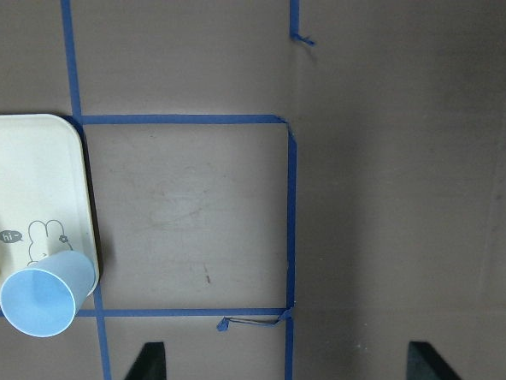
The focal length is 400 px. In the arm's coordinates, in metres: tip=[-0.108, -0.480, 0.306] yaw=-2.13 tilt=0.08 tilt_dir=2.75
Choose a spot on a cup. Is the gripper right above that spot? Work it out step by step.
Cup: pixel (41, 297)
Going straight down, the gripper lands at: (267, 204)
Offset right in the image ≈ -0.261 m
Offset up in the image ≈ -0.095 m
Image right, in the arm's axes = (cos(yaw), sin(yaw)) = (cos(-2.13), sin(-2.13)) = (-0.531, -0.848)
Image up, in the arm's axes = (-sin(yaw), cos(yaw)) = (0.848, -0.531)
Move = offset right × image right + offset up × image up = -0.261 × (-0.531, -0.848) + (-0.095) × (0.848, -0.531) = (0.058, 0.272) m
New position = tip + move = (-0.108, -0.480) + (0.058, 0.272) = (-0.050, -0.208) m
Distance to move = √(0.058² + 0.272²) = 0.278 m
Lined up (within 0.02 m)? 0.278 ≥ 0.02, so no
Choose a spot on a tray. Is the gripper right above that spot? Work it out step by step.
Tray: pixel (38, 211)
Going straight down, the gripper lands at: (267, 204)
Offset right in the image ≈ -0.269 m
Offset up in the image ≈ -0.001 m
Image right, in the arm's axes = (cos(yaw), sin(yaw)) = (cos(-2.13), sin(-2.13)) = (-0.531, -0.848)
Image up, in the arm's axes = (-sin(yaw), cos(yaw)) = (0.848, -0.531)
Move = offset right × image right + offset up × image up = -0.269 × (-0.531, -0.848) + (-0.001) × (0.848, -0.531) = (0.142, 0.229) m
New position = tip + move = (-0.108, -0.480) + (0.142, 0.229) = (0.034, -0.251) m
Distance to move = √(0.142² + 0.229²) = 0.269 m
Lined up (within 0.02 m)? 0.269 ≥ 0.02, so no
